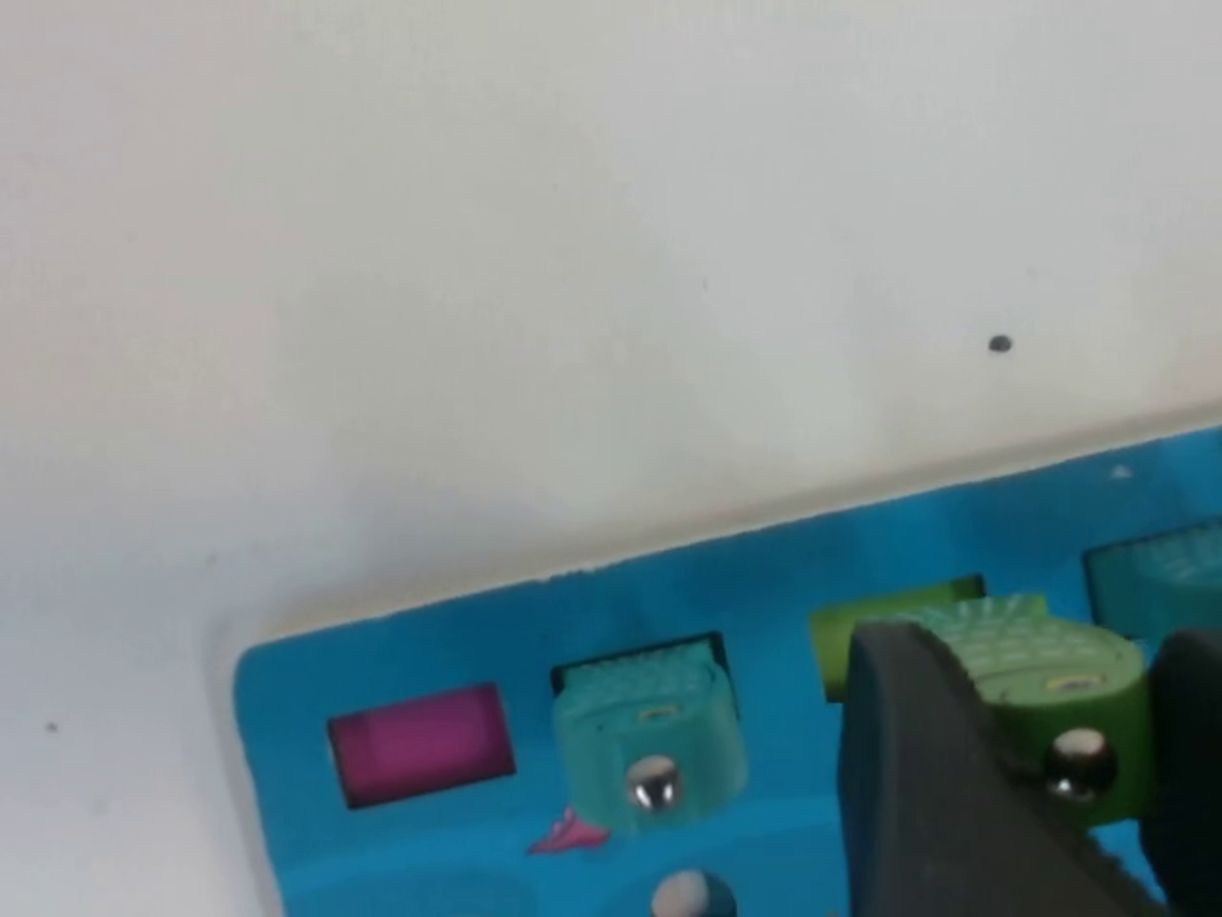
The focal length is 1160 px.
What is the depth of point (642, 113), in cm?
17.4
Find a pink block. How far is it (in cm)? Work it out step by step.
Pixel: (434, 744)
Opposite edges: (336, 765), (506, 727)
Size in pixels = sqrt((506 - 336)^2 + (765 - 727)^2) = 174 px
Physical size: about 2.6 cm
Distance from the camera = focal length * physical size / size in pixels = 1160 * 2.6 / 174 = 17.3 cm
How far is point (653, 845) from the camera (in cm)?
17.2
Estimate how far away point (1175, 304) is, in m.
0.169
